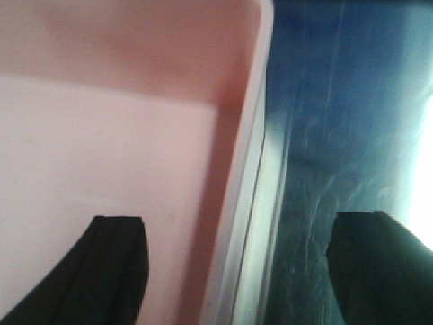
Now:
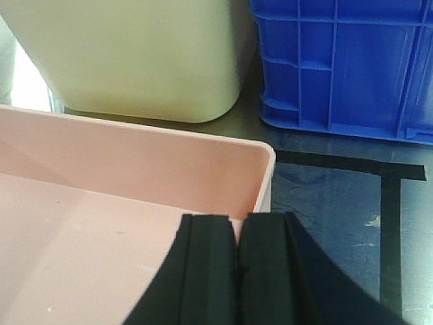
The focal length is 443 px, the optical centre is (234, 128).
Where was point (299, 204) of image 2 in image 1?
[311, 69]
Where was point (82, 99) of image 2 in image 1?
out of view
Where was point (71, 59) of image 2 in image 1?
out of view
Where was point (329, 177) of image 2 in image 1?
[357, 17]
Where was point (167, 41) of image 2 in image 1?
out of view
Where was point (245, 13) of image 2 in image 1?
out of view
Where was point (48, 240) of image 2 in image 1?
out of view
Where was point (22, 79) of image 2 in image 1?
out of view
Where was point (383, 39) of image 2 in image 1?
out of view
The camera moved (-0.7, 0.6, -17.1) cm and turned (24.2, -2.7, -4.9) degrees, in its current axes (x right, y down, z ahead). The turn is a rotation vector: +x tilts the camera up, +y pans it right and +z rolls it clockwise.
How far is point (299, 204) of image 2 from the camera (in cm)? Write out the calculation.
In image 1: (311, 69)
Lens distortion: small
Without the rotation = (311, 69) rotated by (-24.2, 2.7, 4.9) degrees = (333, 269)
Shift in y = 269 − 204 = 65 px
Pixels from centre = 269 − 128 = 141 px
Depth = (focal length × move down − pixels from centre × move ahead) ÷ shift = (443 × 0.6 − 141 × (-17.1)) ÷ 65 = (265.8 − (-2411.1)) ÷ 65 = 2676.9 ÷ 65 = 41.2 cm
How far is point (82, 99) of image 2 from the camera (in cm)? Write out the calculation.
In image 1: out of view, so can't triangulate
Depth ≈ 50.3 cm
